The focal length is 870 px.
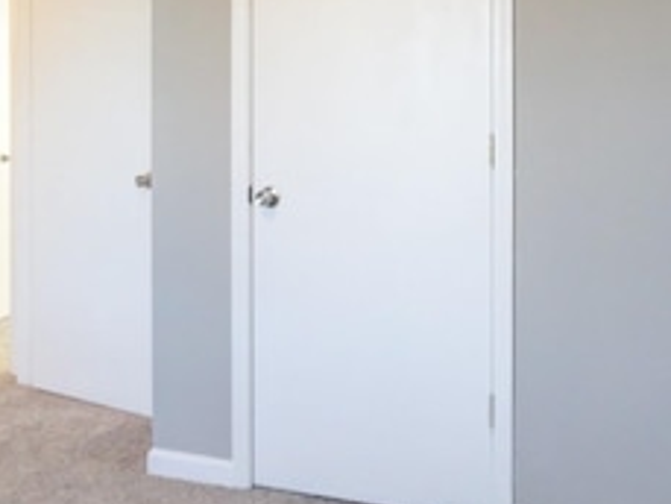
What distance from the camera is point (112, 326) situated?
3669mm

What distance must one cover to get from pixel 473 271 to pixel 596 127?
541 mm

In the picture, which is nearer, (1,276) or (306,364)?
(306,364)

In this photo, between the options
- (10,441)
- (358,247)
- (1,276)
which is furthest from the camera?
(1,276)

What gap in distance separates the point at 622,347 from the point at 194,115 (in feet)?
4.86

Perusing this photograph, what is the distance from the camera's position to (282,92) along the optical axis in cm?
266

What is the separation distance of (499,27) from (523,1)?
0.32 feet

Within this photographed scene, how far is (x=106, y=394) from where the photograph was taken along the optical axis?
3.73m

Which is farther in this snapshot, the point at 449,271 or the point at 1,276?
the point at 1,276

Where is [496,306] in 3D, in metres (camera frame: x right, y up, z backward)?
(0.47, -0.14, -2.48)

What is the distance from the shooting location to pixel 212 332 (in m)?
2.89

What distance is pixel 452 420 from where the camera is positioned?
2.61 metres

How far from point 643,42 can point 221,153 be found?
1.33 metres

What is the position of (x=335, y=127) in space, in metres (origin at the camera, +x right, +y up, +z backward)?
(0.01, 0.39, -2.62)

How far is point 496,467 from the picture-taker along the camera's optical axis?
2.56 m

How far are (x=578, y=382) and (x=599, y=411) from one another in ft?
0.31

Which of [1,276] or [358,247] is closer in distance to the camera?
[358,247]

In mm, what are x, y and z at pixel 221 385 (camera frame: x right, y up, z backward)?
(-357, -412, -2906)

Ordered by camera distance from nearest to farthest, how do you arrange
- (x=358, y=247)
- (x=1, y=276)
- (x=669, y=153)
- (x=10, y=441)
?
(x=669, y=153) → (x=358, y=247) → (x=10, y=441) → (x=1, y=276)

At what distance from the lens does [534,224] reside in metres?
2.40

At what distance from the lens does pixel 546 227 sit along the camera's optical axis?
7.84 feet

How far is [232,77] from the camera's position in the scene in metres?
2.71

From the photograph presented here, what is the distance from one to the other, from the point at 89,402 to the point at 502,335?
1988 millimetres
